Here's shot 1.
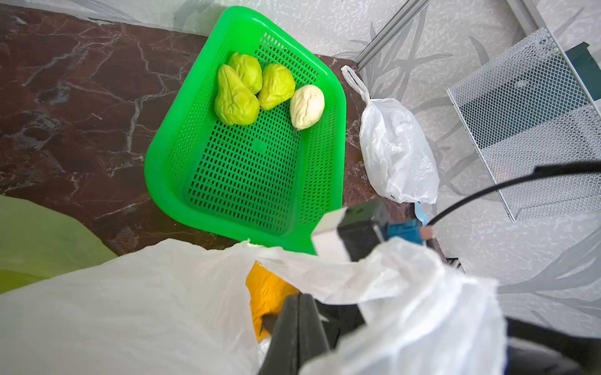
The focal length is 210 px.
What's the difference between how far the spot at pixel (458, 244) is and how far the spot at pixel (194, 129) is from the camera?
Estimated 389 millimetres.
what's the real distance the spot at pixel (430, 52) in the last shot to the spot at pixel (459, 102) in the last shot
216 millimetres
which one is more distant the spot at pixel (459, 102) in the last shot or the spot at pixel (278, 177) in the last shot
The spot at pixel (459, 102) in the last shot is deeper.
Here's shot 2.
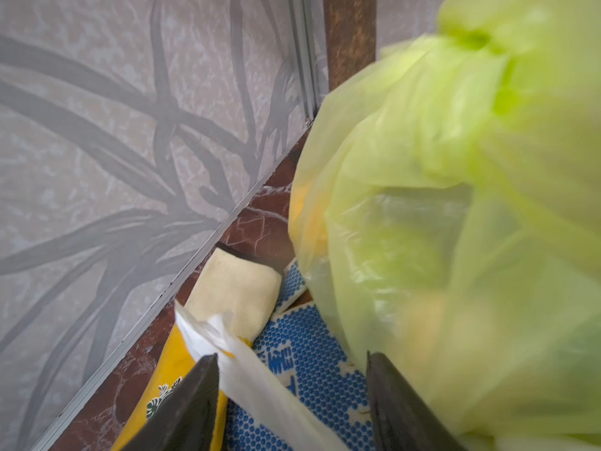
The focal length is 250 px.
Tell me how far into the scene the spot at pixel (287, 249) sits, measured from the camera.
It's 275 millimetres away.
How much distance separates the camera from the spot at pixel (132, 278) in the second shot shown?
The depth is 294 millimetres.
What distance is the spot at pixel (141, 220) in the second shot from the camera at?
That's 288 millimetres.
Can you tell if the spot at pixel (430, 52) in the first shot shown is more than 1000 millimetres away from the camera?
No.
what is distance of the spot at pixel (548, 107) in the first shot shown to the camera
Depth: 442 millimetres.
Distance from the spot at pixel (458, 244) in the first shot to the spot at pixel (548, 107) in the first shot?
Close to 422 millimetres.
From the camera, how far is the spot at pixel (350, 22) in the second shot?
Its depth is about 239 millimetres.
